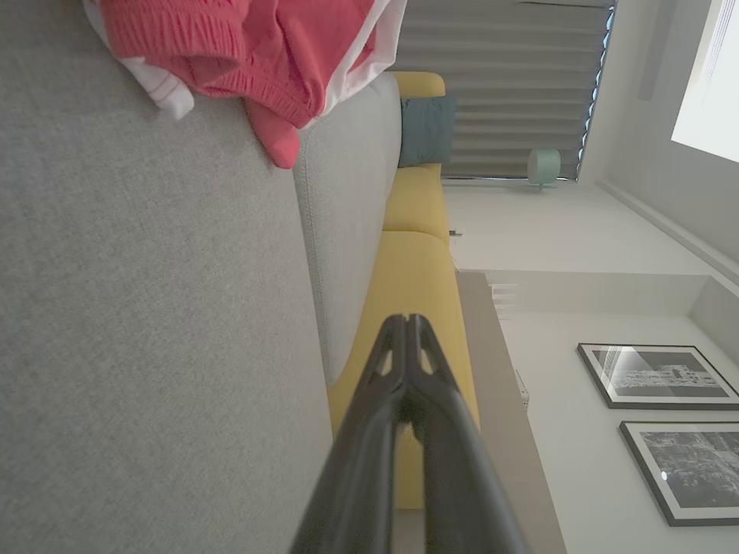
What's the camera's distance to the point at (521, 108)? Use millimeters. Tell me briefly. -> I'd estimate 3427 millimetres.
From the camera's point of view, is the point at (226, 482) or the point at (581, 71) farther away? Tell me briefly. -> The point at (581, 71) is the farther one.
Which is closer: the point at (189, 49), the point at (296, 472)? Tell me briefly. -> The point at (189, 49), by the look of it.
